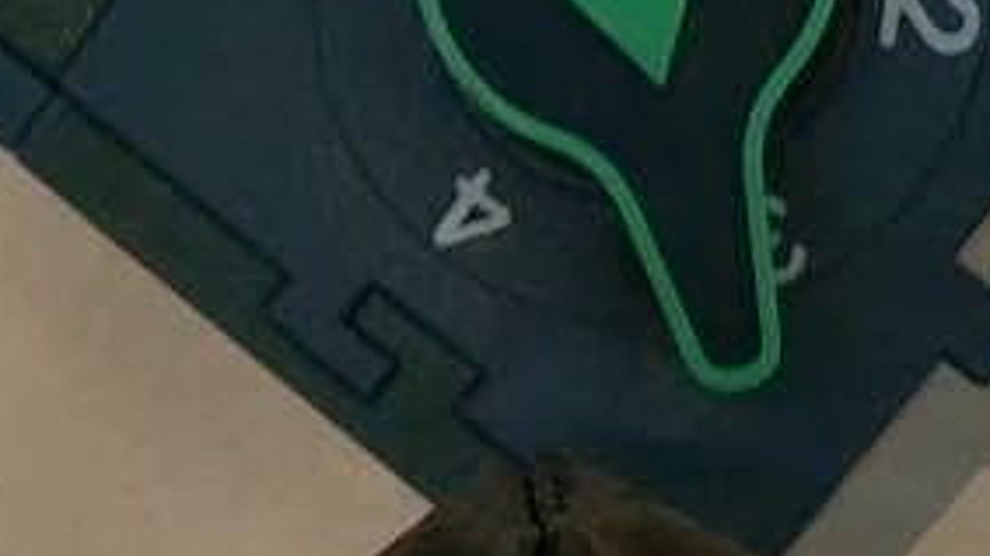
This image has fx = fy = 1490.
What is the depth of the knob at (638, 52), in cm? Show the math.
Physical span ~ 3.6 cm
Edge pixels: (422, 17), (798, 79)
Span in the image = sqrt((798 - 422)**2 + (79 - 17)**2) = 381 px
Depth = focal length * physical span / span in the image = 1490 * 3.6 / 381 = 14.1 cm
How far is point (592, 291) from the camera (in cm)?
16.2
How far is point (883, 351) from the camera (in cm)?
15.6
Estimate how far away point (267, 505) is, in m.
0.266
